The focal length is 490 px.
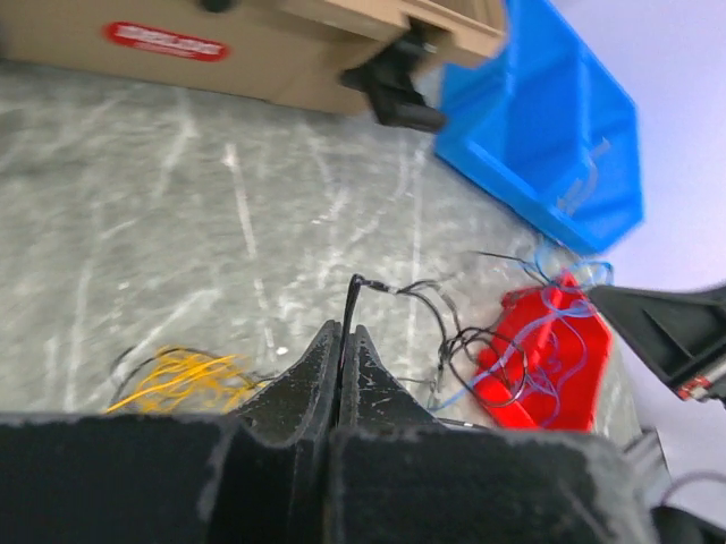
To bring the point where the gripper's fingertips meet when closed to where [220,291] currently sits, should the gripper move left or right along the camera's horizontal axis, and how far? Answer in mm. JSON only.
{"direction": "left", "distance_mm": 104}

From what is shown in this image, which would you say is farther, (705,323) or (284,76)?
(284,76)

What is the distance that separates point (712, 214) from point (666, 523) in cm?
43.4

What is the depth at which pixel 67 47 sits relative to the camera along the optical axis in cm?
30.6

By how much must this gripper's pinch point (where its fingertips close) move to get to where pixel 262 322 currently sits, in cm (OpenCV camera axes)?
(-7.5, 2.2, 24.2)

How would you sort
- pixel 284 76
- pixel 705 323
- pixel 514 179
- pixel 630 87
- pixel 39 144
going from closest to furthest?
1. pixel 39 144
2. pixel 705 323
3. pixel 284 76
4. pixel 514 179
5. pixel 630 87

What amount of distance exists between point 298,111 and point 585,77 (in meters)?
0.39

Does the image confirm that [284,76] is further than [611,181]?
No

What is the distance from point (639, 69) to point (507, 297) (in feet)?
1.46

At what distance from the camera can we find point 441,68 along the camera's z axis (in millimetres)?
609

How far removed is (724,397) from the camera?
0.32 meters

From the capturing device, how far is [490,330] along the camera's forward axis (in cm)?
57.0

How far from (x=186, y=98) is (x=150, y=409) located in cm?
24.0

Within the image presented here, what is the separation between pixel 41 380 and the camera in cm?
29.3

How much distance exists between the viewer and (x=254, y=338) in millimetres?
384

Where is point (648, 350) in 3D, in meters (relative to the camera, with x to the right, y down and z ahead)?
(0.207, 0.057, 0.350)

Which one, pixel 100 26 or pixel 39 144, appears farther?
pixel 39 144

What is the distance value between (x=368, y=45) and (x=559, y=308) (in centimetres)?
38.9

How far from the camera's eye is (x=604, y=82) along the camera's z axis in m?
0.68

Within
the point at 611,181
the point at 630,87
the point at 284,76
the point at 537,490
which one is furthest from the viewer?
the point at 630,87

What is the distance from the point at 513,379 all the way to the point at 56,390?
38.5 cm

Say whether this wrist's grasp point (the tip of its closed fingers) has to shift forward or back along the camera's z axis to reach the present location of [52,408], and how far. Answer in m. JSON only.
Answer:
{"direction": "forward", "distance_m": 0.145}

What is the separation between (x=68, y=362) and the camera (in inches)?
11.95

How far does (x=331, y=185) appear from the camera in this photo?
0.47 meters

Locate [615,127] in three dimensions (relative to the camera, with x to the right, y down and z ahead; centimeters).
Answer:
(37.8, -21.6, 72.4)

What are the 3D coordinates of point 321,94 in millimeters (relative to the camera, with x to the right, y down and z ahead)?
(-36, -154, 426)

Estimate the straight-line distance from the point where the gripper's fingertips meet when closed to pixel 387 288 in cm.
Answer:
33.4
